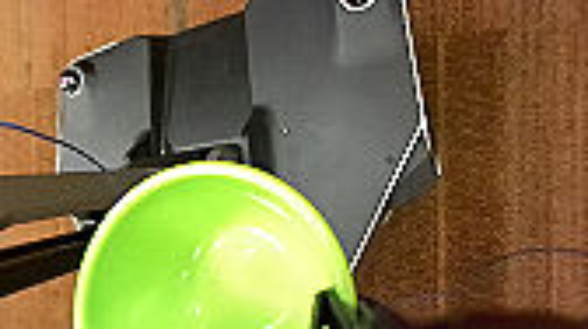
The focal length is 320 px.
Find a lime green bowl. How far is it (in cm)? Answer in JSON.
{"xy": [215, 253], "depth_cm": 17.1}
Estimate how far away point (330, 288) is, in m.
0.14
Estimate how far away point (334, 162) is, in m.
0.42
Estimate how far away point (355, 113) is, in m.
0.42
